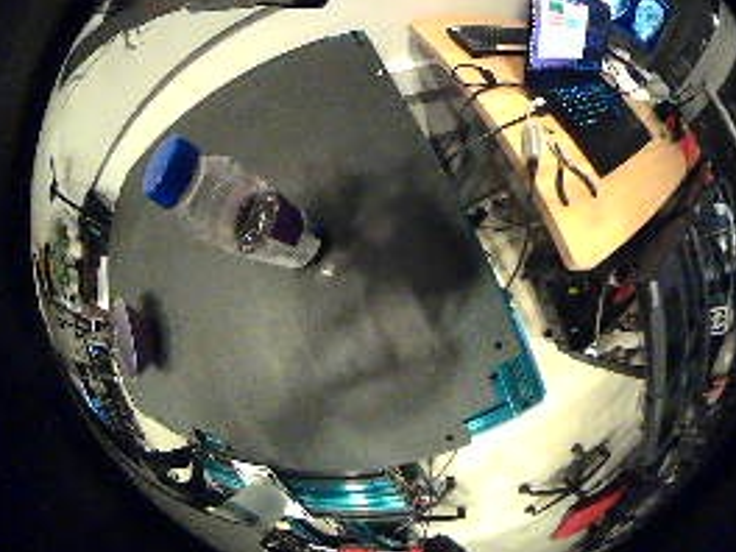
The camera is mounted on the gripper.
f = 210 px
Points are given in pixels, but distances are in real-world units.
| est. distance point (313, 37) to point (522, 151) | 653 millimetres |
| point (243, 112) farther than point (522, 151) by | 127 millimetres |
| farther from viewpoint point (561, 54) vs point (313, 37) | point (313, 37) |
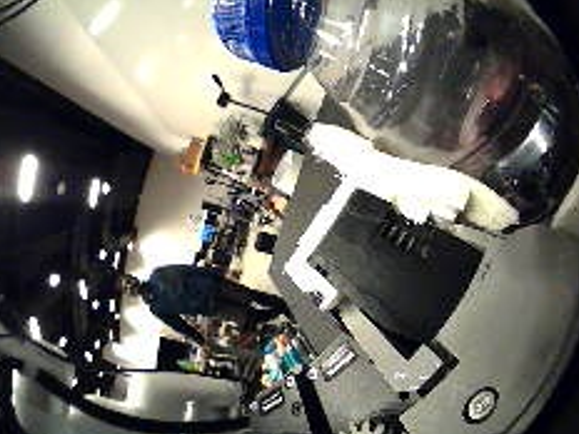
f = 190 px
| est. distance point (293, 290) to point (203, 357) | 1545 millimetres |
| point (203, 357) farther than point (155, 298) by | 204 millimetres |
| farther from viewpoint point (198, 115) vs point (141, 195) | point (141, 195) |
